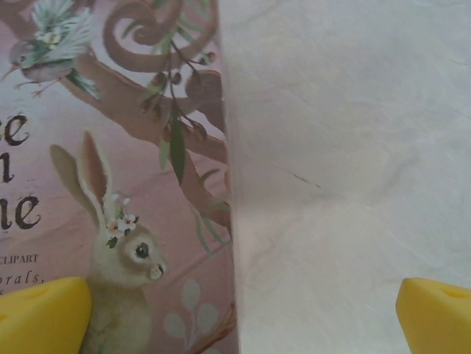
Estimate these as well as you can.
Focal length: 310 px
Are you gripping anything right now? No, my yellow fingers are apart with nothing held between them.
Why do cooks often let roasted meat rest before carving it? Resting helps the meat hold on to its juices, so less runs out when it is cut.
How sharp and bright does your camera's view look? The view is a bit soft and dim, with muted, hazy colours.
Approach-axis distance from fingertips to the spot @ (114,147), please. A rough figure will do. 0.02 m
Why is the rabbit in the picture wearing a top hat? It isn't; it has flowers on its head.
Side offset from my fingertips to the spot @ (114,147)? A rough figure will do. left by 0.04 m
